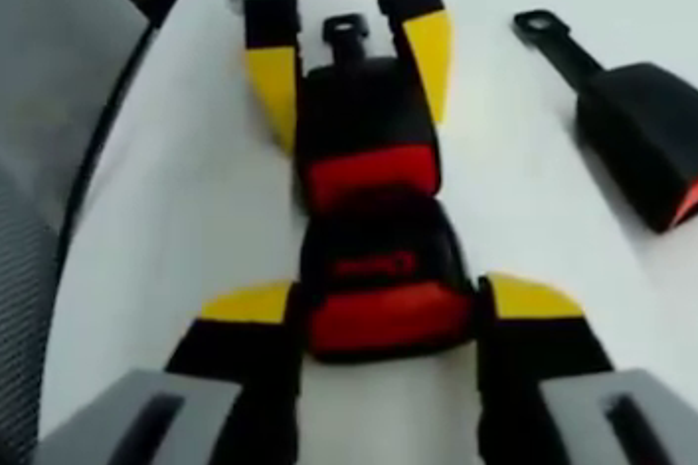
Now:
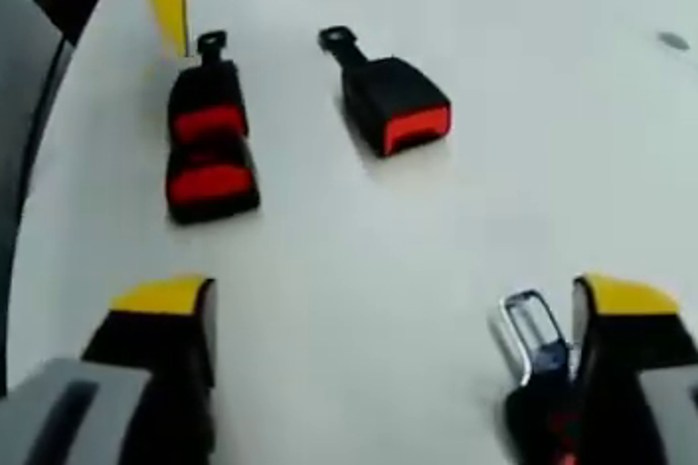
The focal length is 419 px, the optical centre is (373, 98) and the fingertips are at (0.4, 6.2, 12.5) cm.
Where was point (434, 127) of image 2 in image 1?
out of view
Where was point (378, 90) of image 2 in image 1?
[650, 123]
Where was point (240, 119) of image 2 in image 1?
[431, 168]
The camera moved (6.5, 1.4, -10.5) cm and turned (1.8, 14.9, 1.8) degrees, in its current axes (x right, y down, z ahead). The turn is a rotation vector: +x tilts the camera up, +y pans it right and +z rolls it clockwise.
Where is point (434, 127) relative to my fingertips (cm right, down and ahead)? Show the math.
In image 1: out of view, so can't triangulate
Estimated depth ≈ 24.6 cm
Right of the camera = (x − centre x) × depth ÷ focal length = (434 − 373) × 24.6 ÷ 419 = 3.6 cm
Down from the camera = (y − centre y) × depth ÷ focal length = (127 − 98) × 24.6 ÷ 419 = 1.7 cm
Offset = (right, down, depth) − fingertips = (3.6, 1.7, 24.6) − (0.4, 6.2, 12.5) = (3.2, -4.5, 12.1) cm
Between the fingers? no
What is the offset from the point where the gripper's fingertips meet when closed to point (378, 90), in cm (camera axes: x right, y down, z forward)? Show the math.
In image 1: (650, 123)
Lens distortion: too large to triangulate
Estimated depth ≈ 25.4 cm
Right of the camera = (x − centre x) × depth ÷ focal length = (378 − 373) × 25.4 ÷ 419 = 0.3 cm
Down from the camera = (y − centre y) × depth ÷ focal length = (90 − 98) × 25.4 ÷ 419 = -0.5 cm
Offset = (right, down, depth) − fingertips = (0.3, -0.5, 25.4) − (0.4, 6.2, 12.5) = (-0.1, -6.7, 12.9) cm
Between the fingers? no
